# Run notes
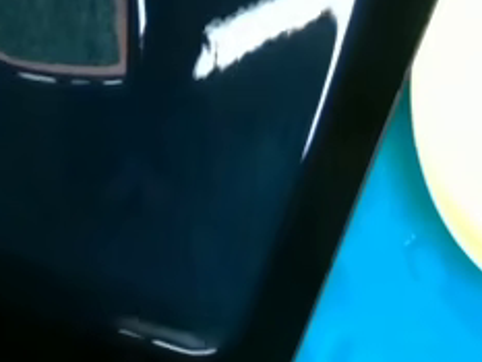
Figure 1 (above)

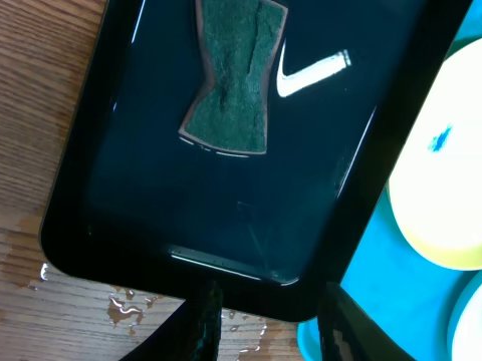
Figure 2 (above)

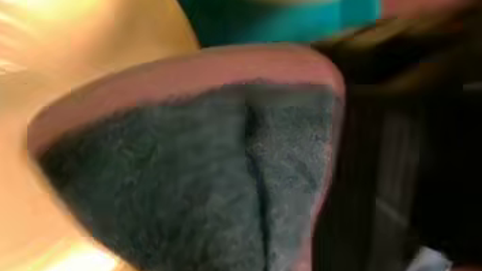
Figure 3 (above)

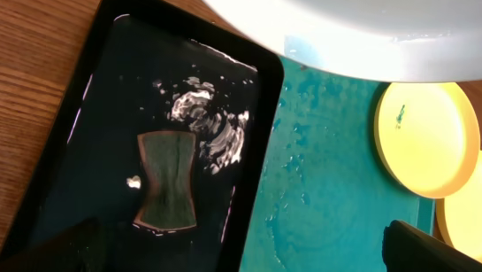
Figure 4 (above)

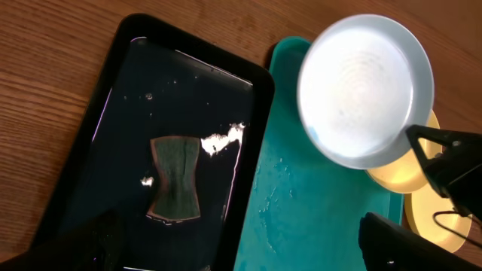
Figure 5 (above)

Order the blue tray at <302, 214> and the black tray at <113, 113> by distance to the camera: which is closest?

black tray

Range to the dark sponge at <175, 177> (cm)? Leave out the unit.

26.8

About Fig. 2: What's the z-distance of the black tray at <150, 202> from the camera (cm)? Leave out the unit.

23.0

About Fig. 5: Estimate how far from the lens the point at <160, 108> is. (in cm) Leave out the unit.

28.4

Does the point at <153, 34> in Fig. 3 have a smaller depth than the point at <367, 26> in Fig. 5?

yes

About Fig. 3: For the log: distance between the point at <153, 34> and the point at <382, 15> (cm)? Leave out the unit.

13.2

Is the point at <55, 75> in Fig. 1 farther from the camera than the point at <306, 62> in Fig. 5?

no

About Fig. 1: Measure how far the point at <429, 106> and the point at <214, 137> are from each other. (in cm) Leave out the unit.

7.2

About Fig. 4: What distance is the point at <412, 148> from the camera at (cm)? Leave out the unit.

41.4

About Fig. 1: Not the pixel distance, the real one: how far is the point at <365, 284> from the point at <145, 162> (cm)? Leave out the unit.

9.5

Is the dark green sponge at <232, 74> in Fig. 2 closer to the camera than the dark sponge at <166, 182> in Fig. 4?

yes

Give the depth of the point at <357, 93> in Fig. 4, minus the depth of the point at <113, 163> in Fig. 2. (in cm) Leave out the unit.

16.9

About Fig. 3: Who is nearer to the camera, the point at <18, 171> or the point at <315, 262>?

point at <315, 262>

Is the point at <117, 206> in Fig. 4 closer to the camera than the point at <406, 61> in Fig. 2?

no

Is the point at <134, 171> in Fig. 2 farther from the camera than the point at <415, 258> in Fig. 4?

yes

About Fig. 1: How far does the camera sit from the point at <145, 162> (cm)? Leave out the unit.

23.7

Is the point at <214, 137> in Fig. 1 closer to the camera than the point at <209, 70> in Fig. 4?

yes

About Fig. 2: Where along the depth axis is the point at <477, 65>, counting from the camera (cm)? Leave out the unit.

22.2

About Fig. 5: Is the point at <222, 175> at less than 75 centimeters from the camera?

yes

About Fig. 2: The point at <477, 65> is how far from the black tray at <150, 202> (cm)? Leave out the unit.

25.5

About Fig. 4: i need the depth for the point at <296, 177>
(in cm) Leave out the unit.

34.2

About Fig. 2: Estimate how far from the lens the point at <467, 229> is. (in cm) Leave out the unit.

26.8

